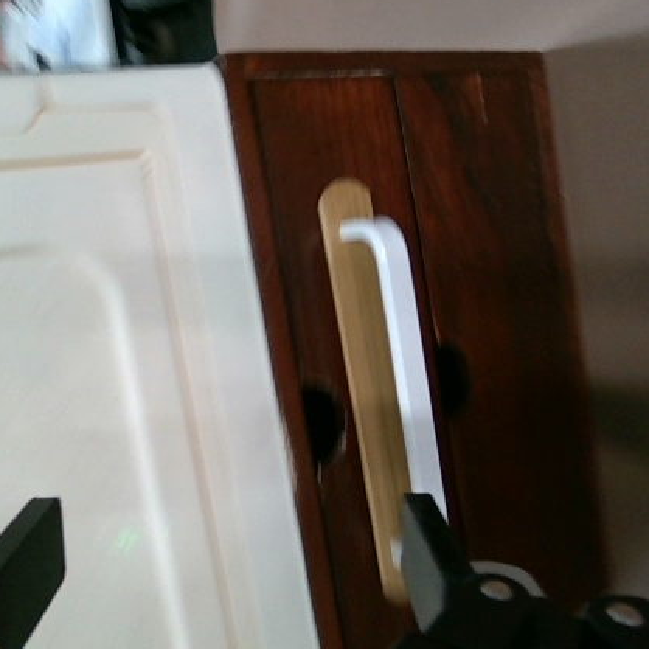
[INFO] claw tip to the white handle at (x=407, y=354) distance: 0.12 m.
